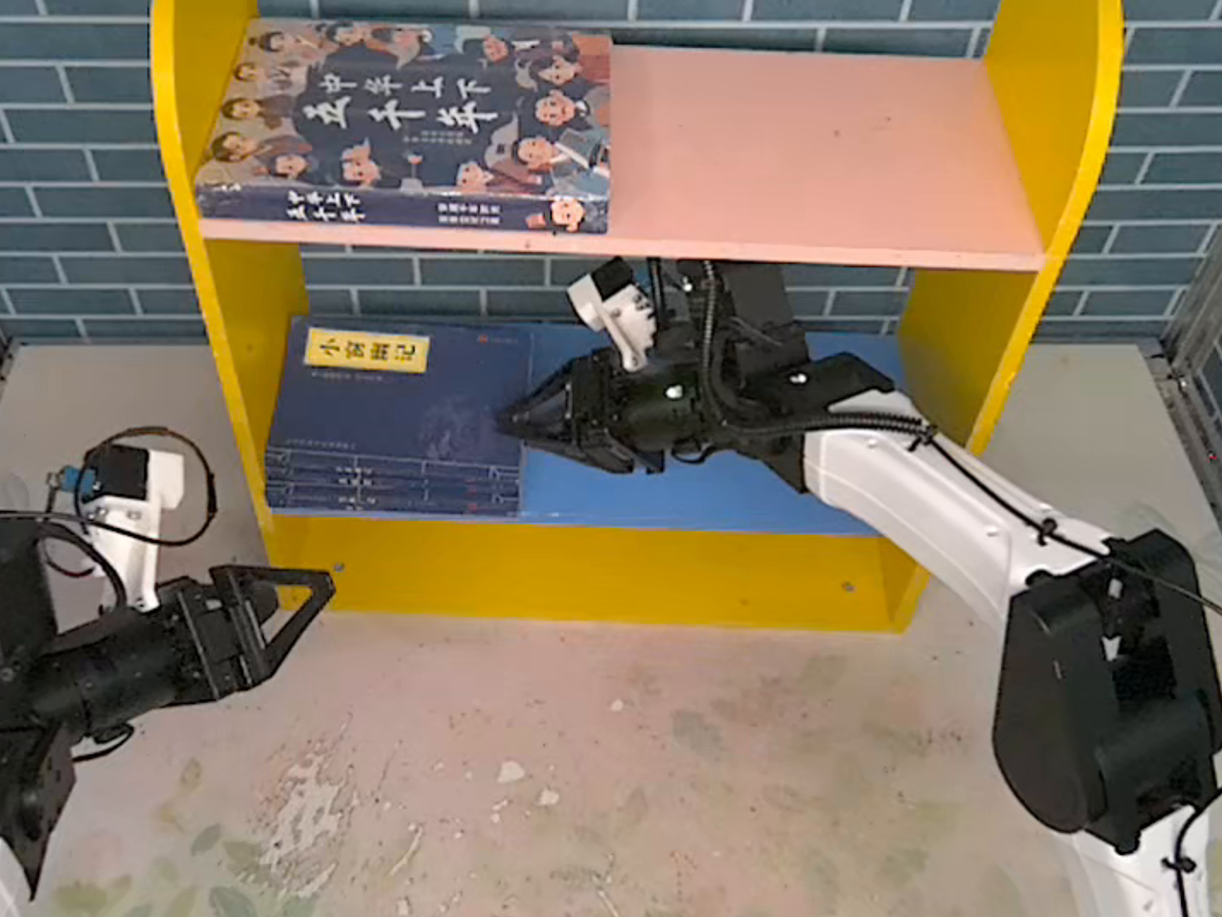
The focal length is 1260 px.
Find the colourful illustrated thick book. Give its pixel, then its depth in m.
(357, 124), 0.757 m
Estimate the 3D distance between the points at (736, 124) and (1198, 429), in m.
0.704
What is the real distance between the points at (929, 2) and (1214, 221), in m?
0.399
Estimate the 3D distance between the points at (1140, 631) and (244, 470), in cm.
59.2
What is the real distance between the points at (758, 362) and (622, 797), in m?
0.355
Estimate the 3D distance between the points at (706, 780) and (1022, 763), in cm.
37.0
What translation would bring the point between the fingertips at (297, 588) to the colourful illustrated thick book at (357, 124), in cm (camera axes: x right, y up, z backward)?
3.6, 27.9, 0.3
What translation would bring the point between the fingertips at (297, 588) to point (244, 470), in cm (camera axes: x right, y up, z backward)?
-6.8, 7.0, -15.3
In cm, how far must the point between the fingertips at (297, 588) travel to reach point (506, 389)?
26.7
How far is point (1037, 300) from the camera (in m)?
0.755
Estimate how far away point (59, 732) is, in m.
0.596
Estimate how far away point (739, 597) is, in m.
1.048
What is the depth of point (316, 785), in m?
0.952
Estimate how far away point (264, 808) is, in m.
0.940
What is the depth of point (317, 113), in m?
0.761
